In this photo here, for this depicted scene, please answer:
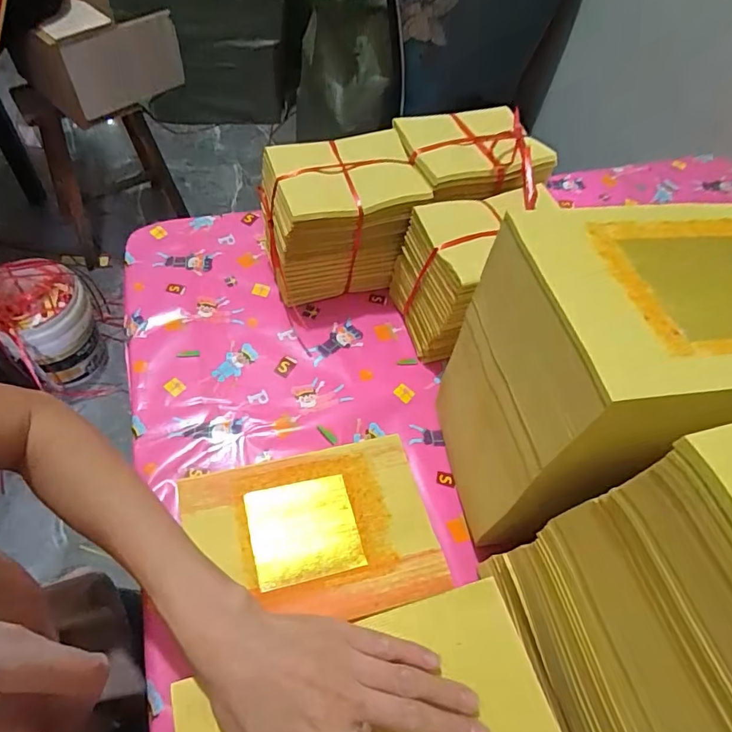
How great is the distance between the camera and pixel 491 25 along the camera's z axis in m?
1.106

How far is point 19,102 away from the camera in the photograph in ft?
4.447

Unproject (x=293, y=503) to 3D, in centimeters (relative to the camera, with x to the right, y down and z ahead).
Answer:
(-7.4, 13.6, 45.9)

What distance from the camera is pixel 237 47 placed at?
184.0 cm

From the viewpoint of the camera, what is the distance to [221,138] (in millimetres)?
1964

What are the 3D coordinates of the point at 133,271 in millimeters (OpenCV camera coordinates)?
(-300, -120, 589)

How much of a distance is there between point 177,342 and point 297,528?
0.857 ft

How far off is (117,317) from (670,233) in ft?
4.821

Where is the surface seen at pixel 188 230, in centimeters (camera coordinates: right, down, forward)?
(-24.8, -18.5, 64.3)

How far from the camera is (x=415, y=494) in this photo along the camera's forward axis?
487 mm

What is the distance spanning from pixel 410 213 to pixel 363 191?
6.8 cm

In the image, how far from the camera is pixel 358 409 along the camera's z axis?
534mm

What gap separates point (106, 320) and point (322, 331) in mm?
1142

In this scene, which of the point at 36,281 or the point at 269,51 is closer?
the point at 36,281

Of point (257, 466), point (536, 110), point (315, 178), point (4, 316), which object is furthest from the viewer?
point (536, 110)

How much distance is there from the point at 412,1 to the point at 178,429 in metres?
0.958

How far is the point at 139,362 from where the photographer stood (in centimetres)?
52.2

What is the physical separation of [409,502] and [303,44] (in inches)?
59.37

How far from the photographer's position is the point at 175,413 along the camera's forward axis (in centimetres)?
49.9

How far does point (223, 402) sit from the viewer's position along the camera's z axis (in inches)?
20.34

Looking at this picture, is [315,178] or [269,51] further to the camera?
[269,51]

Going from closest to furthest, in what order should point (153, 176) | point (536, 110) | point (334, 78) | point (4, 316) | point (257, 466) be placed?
point (257, 466), point (4, 316), point (536, 110), point (334, 78), point (153, 176)

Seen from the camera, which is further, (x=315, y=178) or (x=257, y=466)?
(x=315, y=178)
